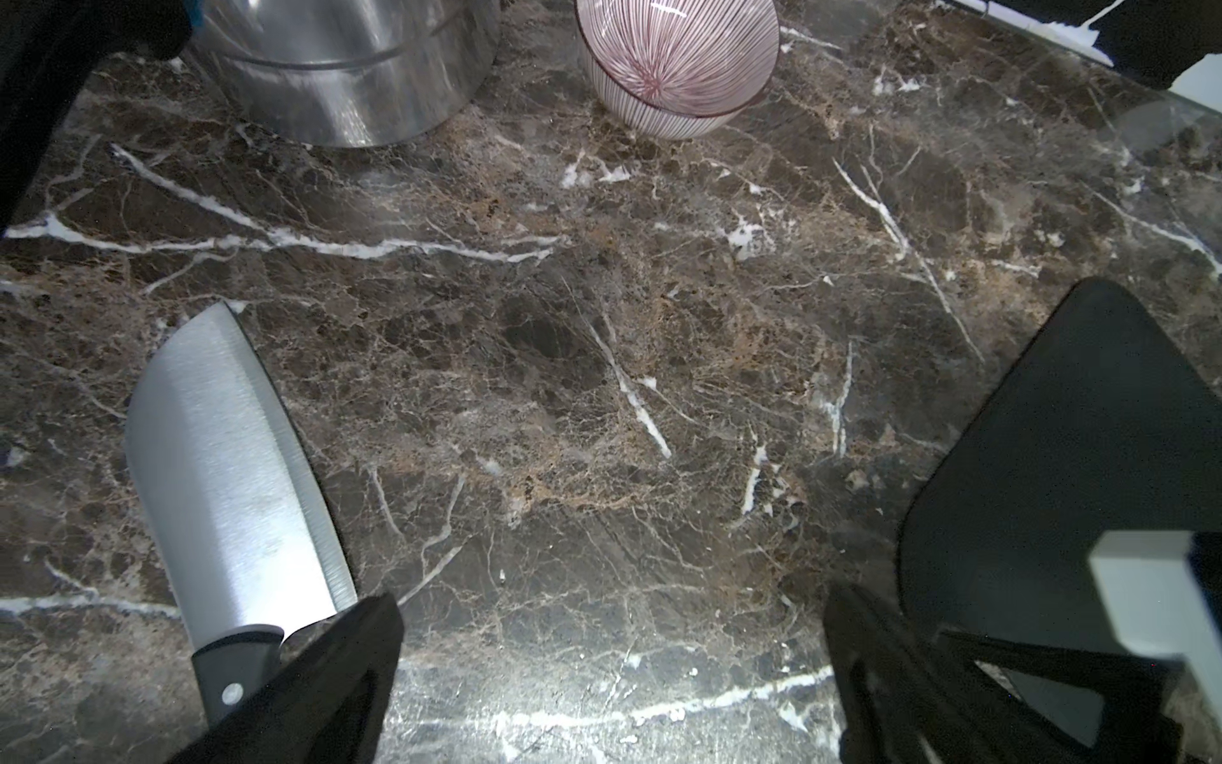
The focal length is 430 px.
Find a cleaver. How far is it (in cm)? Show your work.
Pixel: (231, 497)
Edge pixels: (179, 328), (279, 648)
Apparent size = sqrt((279 - 179)**2 + (648 - 328)**2) = 335 px
True size ~ 15.4 cm
Distance from the camera = focal length * true size / apparent size = 430 * 15.4 / 335 = 19.8 cm
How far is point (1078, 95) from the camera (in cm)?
36.7
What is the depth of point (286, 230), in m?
0.232
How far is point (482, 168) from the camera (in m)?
0.258
